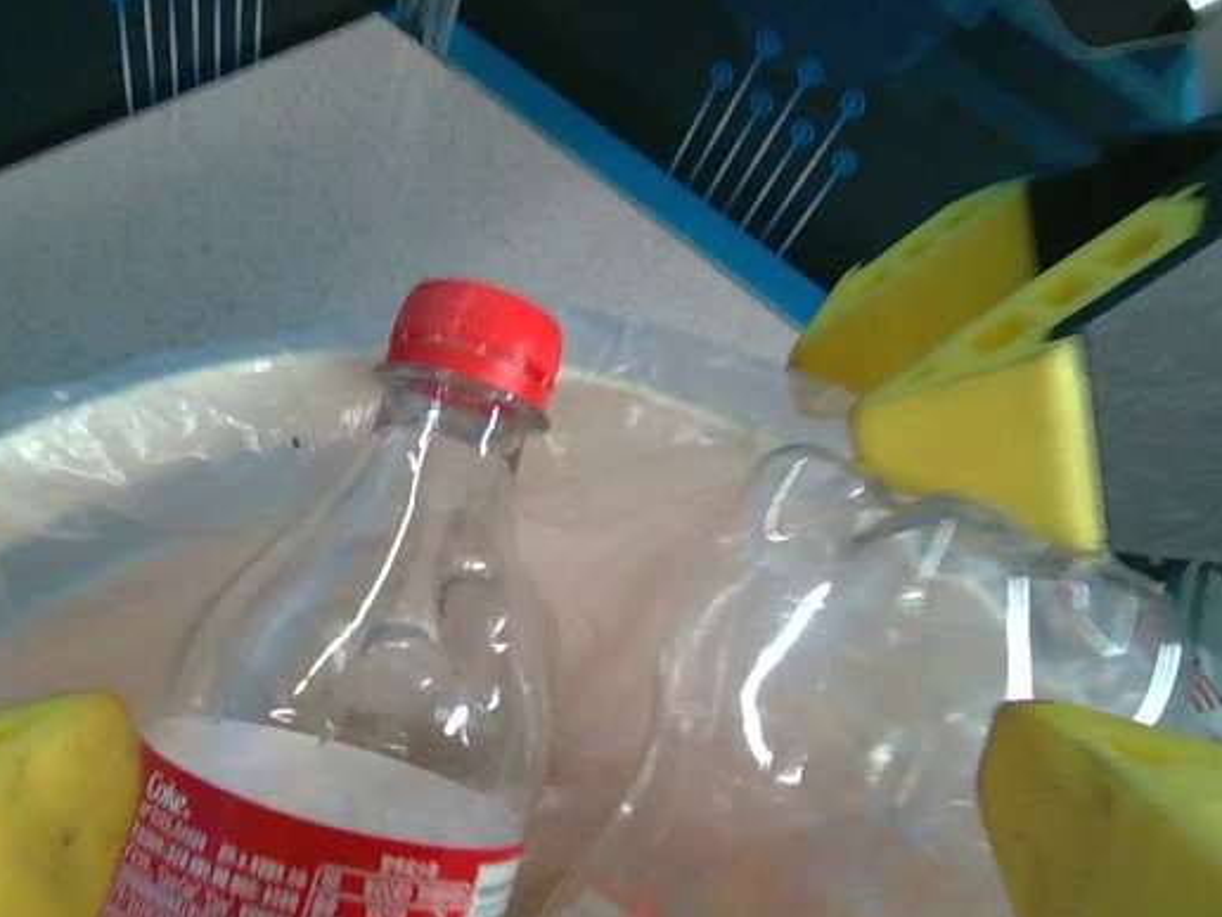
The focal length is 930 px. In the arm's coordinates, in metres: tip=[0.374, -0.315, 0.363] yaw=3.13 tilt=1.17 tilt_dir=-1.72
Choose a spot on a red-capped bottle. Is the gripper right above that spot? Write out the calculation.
Red-capped bottle: pixel (377, 695)
Spot straight below the gripper: (463, 841)
Error right in the image: about -0.014 m
Error up in the image: about 0.018 m
Image right, in the arm's axes = (cos(yaw), sin(yaw)) = (cos(3.13), sin(3.13)) = (-1.000, 0.012)
Image up, in the arm's axes = (-sin(yaw), cos(yaw)) = (-0.012, -1.000)
Move = error right * image right + error up * image up = -0.014 * (-1.000, 0.012) + 0.018 * (-0.012, -1.000) = (0.014, -0.018) m
Goal = tip + move = (0.374, -0.315) + (0.014, -0.018) = (0.388, -0.333) m
Distance to move = sqrt(0.014^2 + (-0.018)^2) = 0.023 m
Lined up (within 0.02 m)? 0.023 >= 0.02, so no
